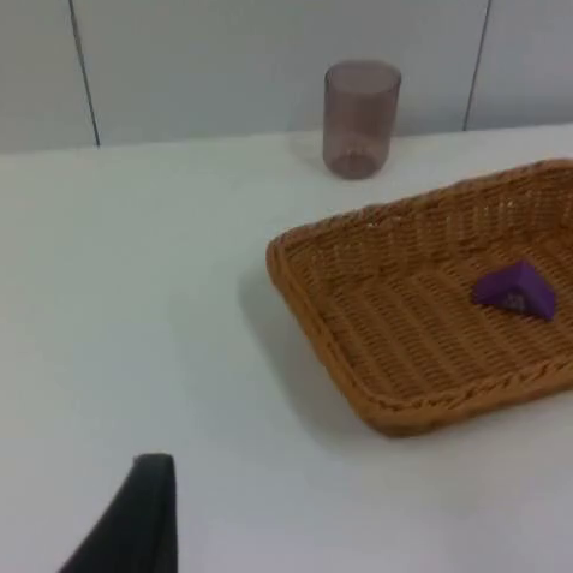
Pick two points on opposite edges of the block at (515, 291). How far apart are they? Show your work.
True size ≈ 4.0 cm
Edges: (511, 311), (523, 261)
Size in pixels = √((523 - 511)² + (311 - 261)²) = 51 px
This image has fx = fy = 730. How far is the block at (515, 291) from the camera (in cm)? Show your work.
Distance = focal length · true size / size in pixels = 730 · 4.0 / 51 = 57.3 cm
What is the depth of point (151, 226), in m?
0.712
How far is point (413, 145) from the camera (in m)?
0.795
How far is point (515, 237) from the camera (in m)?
0.645
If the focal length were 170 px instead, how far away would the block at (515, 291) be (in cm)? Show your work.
Distance = focal length · true size / size in pixels = 170 · 4.0 / 51 = 13.3 cm
